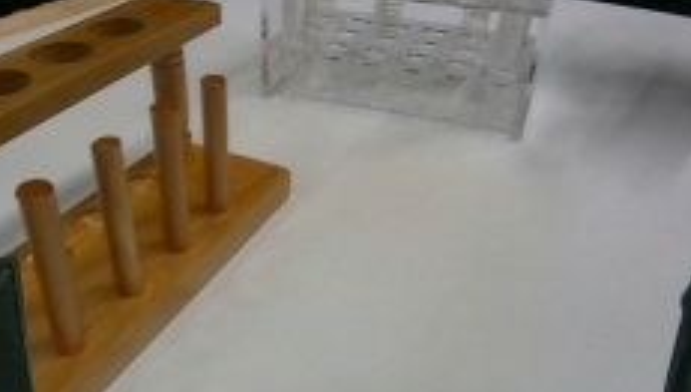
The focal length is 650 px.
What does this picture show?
A wooden test tube rack with upright pegs and a clear plastic rack stand on a white surface, with dark gripper parts at the edges.
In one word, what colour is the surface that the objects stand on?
White
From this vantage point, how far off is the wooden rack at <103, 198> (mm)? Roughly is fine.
198 mm
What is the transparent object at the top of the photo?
A clear plastic rack
